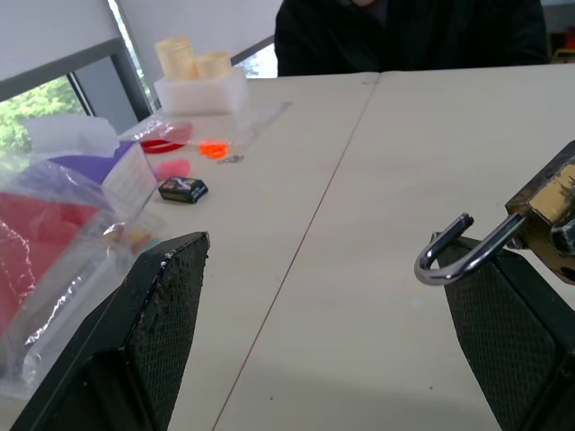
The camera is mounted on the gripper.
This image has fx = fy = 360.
(1) I'm trying to tell which is farther from the camera, the spot at column 155, row 315 or the spot at column 174, row 202.
Solution: the spot at column 174, row 202
(2) Estimate the distance between the camera and the spot at column 505, row 262. I need it in cm.
Solution: 7.3 cm
(3) is the spot at column 481, row 361 closer than 10 cm to the camera
Solution: yes
(4) The spot at column 168, row 79 and the spot at column 139, row 64: which is further from the camera?
Solution: the spot at column 139, row 64
